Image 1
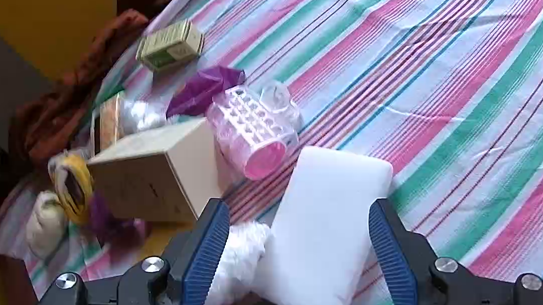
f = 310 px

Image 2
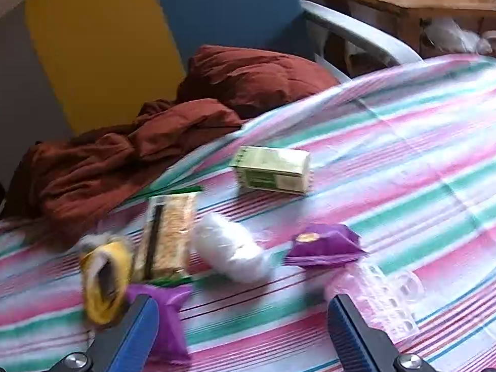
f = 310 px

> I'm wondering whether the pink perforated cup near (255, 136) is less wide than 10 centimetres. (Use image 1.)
Yes.
